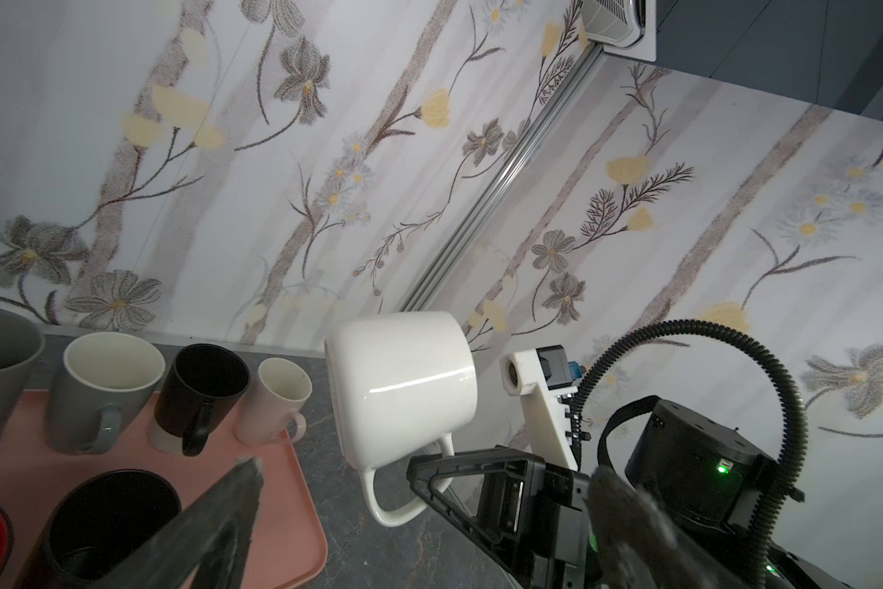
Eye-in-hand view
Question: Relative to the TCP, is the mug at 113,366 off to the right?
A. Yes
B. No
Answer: B

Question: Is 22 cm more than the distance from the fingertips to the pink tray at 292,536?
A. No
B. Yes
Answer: A

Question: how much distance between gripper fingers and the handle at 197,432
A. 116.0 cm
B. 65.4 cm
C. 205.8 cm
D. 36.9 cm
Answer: D

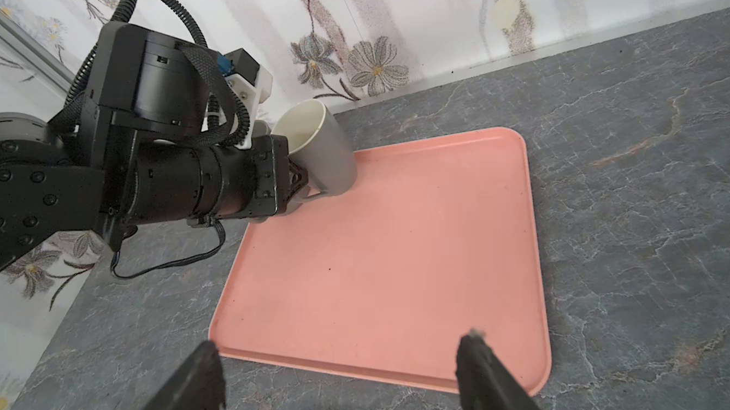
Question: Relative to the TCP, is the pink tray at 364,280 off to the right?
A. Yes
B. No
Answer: A

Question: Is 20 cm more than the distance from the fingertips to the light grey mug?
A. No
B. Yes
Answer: A

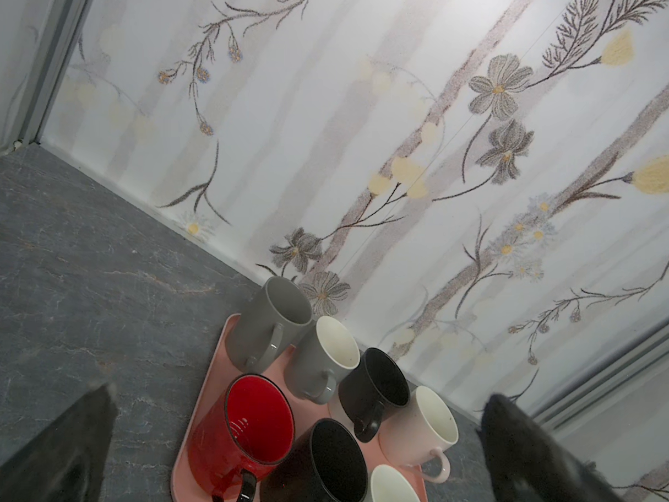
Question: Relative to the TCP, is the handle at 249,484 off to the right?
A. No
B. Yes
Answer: A

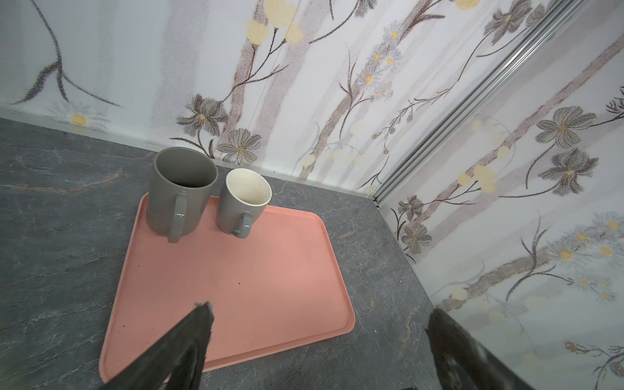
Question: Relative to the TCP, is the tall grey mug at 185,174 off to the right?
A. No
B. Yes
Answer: A

